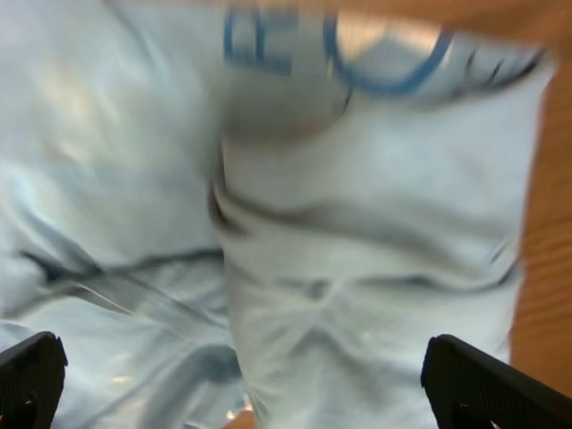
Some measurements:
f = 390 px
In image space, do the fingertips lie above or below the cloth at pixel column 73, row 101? In the photo, the fingertips are below the cloth at pixel column 73, row 101.
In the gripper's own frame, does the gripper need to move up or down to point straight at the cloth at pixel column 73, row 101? You'd move up.
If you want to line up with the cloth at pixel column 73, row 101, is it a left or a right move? Looks like left.
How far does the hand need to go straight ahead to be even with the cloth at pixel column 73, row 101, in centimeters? 11.2 cm.
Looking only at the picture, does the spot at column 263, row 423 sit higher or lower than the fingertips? The spot at column 263, row 423 is lower in the picture.
